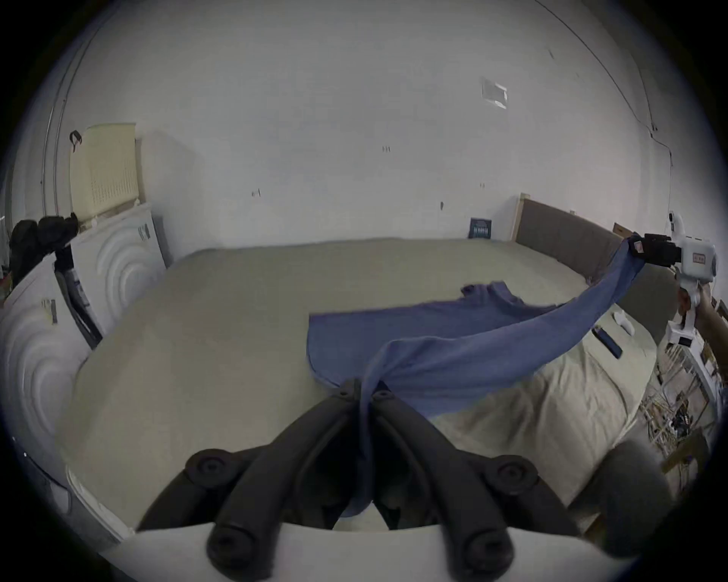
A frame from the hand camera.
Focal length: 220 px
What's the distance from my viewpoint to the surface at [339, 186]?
978 mm

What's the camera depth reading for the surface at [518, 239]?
1172 mm

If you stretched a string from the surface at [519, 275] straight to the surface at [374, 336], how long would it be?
716 mm

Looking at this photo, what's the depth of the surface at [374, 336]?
444 mm

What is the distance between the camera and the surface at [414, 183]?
1031 mm

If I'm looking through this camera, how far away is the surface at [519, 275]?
748 mm

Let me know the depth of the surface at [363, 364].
380 mm

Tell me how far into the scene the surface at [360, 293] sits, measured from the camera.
604 mm

